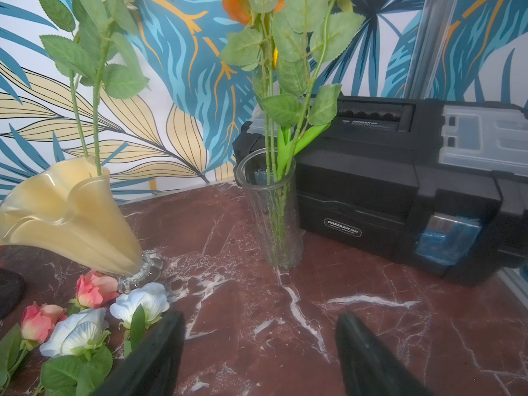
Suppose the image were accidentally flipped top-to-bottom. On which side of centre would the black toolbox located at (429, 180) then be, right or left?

Right.

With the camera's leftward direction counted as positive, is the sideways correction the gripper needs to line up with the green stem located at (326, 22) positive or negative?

Negative.

